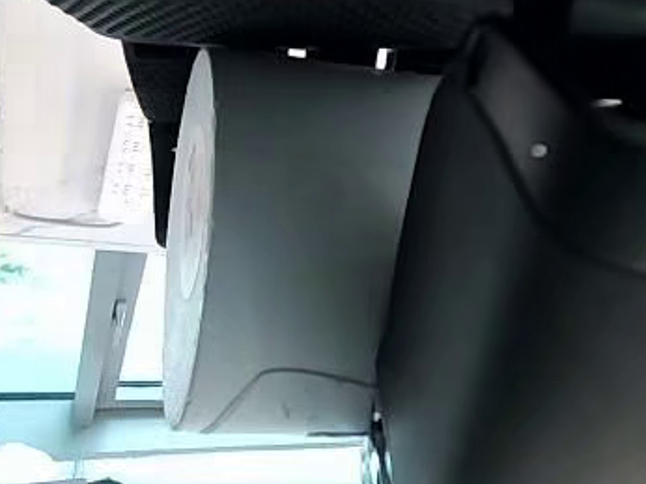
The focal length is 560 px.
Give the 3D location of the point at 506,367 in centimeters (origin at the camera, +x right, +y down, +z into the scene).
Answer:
(1.7, 1.1, 5.2)

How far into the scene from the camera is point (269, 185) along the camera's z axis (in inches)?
3.13

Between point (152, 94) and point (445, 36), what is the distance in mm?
69

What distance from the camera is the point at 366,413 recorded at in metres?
0.085

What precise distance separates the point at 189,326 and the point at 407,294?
0.037 meters

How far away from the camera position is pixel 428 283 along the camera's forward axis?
0.064m

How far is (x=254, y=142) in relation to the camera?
0.266 feet

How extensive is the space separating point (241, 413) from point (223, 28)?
0.058 metres

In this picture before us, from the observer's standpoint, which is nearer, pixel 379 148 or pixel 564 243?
pixel 564 243

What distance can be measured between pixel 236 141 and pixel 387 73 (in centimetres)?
3.1

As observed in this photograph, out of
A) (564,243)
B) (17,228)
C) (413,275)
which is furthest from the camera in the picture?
(17,228)

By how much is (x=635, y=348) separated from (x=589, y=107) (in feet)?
0.067

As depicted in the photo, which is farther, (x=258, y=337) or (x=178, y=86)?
(x=178, y=86)

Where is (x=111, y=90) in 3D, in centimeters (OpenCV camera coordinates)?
(-26.7, -19.2, 68.7)

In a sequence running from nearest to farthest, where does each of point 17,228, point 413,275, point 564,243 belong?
point 564,243, point 413,275, point 17,228

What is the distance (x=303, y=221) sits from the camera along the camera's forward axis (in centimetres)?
8.0

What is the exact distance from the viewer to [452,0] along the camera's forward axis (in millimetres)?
69

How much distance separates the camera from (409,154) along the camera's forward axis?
3.30 inches

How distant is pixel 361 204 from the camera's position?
81mm

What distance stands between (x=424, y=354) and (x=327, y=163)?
32mm

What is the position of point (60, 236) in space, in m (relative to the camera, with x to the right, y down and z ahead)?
(-0.414, -0.011, 0.871)

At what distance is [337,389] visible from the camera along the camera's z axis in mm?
84

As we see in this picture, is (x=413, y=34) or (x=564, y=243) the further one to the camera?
(x=413, y=34)
